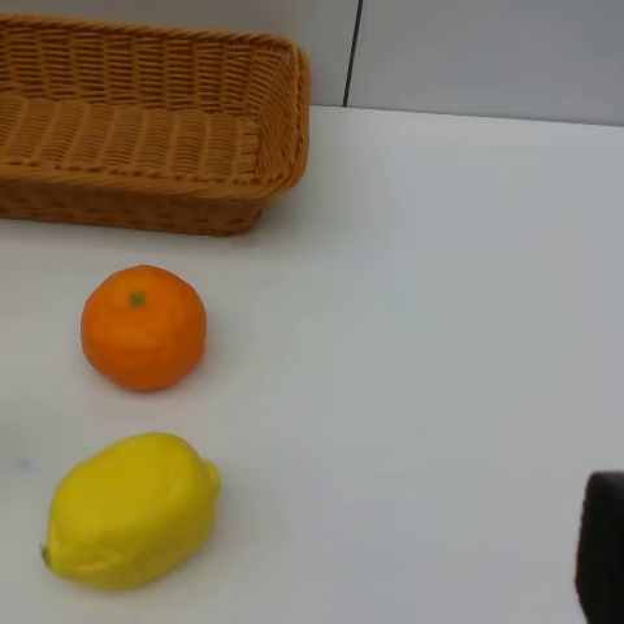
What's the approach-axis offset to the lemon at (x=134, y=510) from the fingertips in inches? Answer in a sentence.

Along where the gripper points, the separation between its tips and the lemon at (x=134, y=510) is 7.7 inches.

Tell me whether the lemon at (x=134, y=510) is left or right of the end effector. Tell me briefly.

The lemon at (x=134, y=510) is positioned to the gripper's left.

